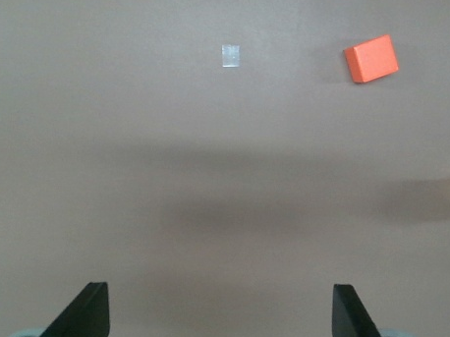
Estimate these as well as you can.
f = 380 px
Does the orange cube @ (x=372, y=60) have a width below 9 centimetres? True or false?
true
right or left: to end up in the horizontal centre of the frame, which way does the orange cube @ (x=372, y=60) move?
left
